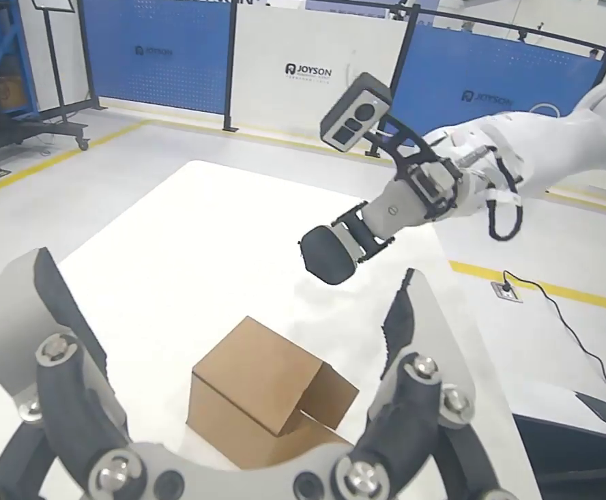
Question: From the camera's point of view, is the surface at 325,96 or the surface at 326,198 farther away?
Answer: The surface at 325,96 is further.

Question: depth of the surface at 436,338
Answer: The camera is 0.3 ft from the surface at 436,338.

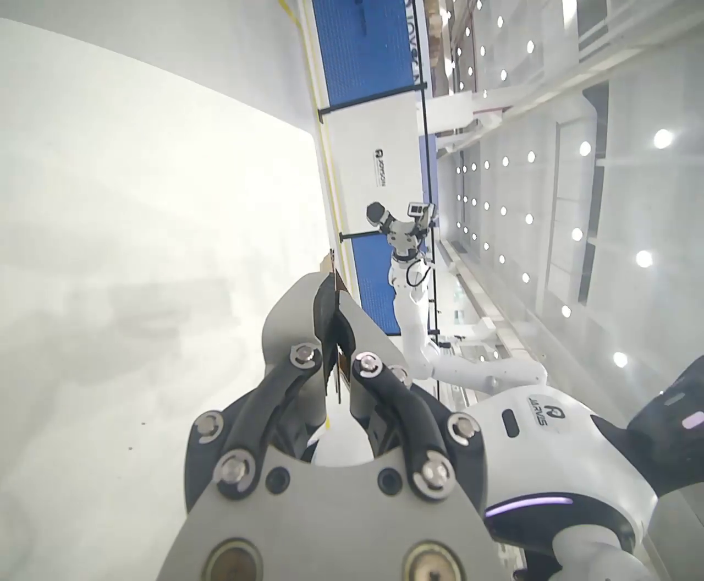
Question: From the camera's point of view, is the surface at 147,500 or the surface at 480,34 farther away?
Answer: The surface at 480,34 is further.

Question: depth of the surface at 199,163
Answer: The camera is 1.1 ft from the surface at 199,163.

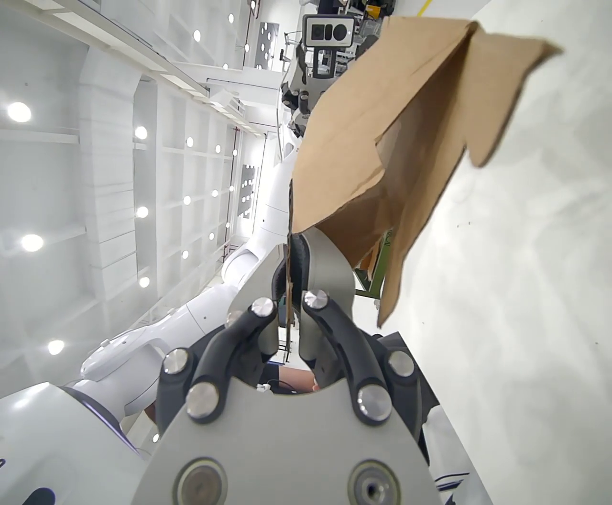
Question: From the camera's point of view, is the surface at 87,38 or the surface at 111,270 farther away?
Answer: The surface at 111,270 is further.

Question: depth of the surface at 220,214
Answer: The camera is 22.3 ft from the surface at 220,214.

